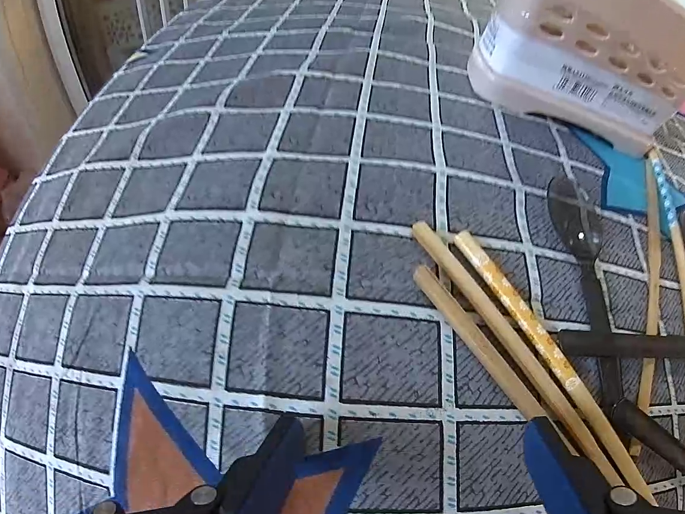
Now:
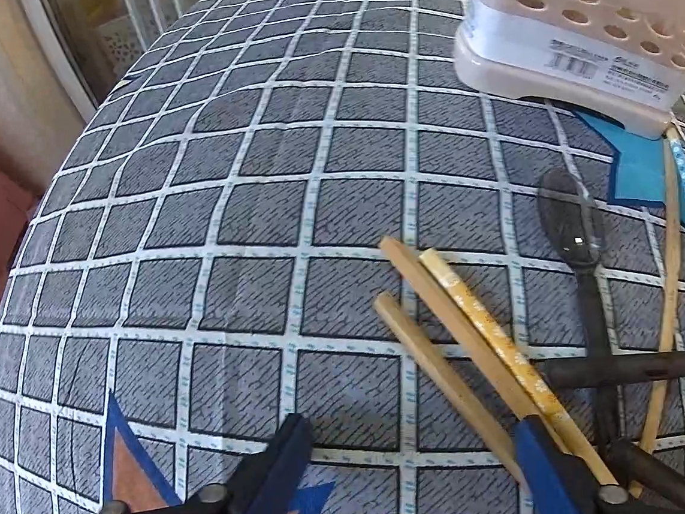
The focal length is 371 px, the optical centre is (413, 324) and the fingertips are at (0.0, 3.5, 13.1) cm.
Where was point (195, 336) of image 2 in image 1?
[236, 295]
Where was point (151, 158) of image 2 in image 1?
[179, 126]
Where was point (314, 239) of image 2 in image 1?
[356, 215]
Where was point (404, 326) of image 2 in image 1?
[441, 296]
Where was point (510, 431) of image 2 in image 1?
[533, 392]
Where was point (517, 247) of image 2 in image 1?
[530, 238]
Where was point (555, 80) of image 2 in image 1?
[560, 100]
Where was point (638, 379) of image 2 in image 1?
[631, 356]
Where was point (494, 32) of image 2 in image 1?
[515, 53]
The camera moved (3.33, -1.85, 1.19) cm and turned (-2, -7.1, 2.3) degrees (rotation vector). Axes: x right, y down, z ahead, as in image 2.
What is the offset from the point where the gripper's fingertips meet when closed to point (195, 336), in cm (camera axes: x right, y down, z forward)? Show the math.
In image 1: (236, 295)
Lens distortion: too large to triangulate
Estimated depth ≈ 12.9 cm
Right of the camera ≈ -8.7 cm
Down from the camera ≈ 0.5 cm
From the fingertips = (right, down, depth) − fingertips = (-8.7, 0.5, 12.9) − (0.0, 3.5, 13.1) = (-8.7, -3.0, -0.2) cm
Is that point where the fingertips would close? no
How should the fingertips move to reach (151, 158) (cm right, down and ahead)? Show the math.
In image 1: (179, 126)
Lens distortion: too large to triangulate
Estimated depth ≈ 15.9 cm
Right of the camera ≈ -15.2 cm
Down from the camera ≈ -9.6 cm
From the fingertips = (right, down, depth) − fingertips = (-15.2, -9.6, 15.9) − (0.0, 3.5, 13.1) = (-15.2, -13.1, 2.8) cm
Is that point where the fingertips would close? no
